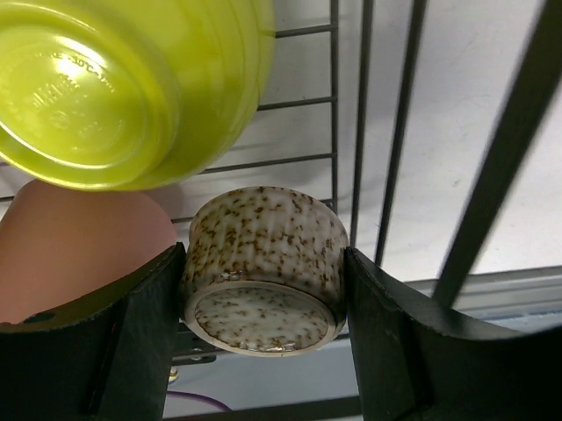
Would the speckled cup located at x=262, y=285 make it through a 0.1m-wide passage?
yes
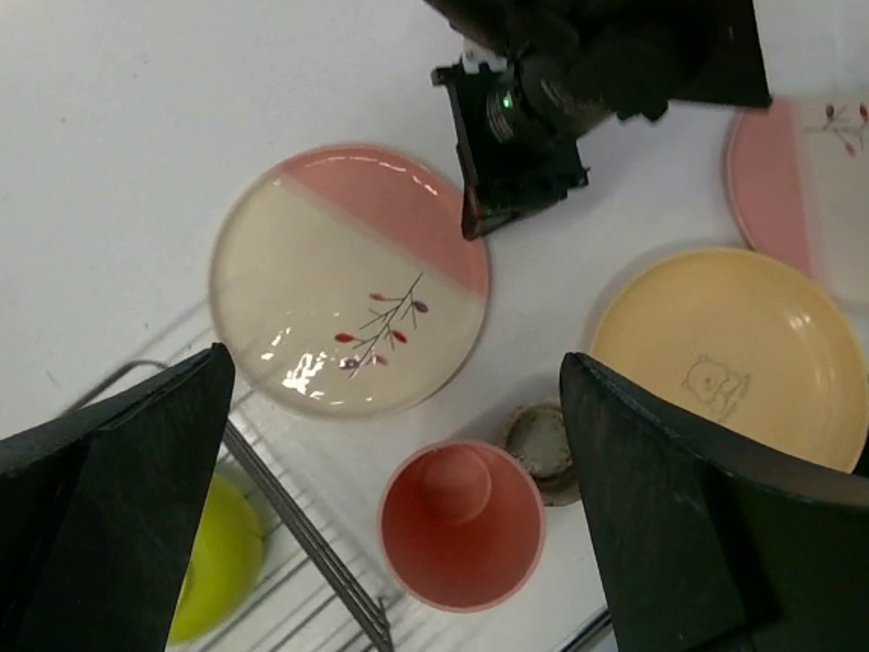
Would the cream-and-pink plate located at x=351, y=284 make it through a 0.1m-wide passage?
no
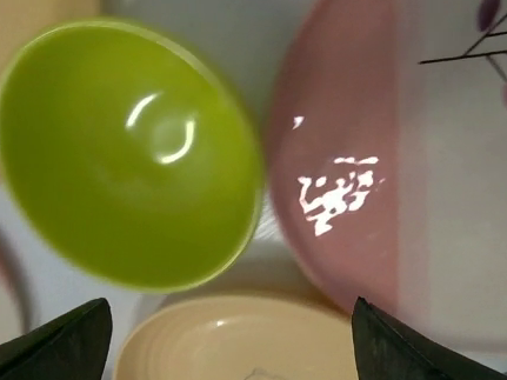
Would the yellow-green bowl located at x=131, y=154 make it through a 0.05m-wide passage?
no
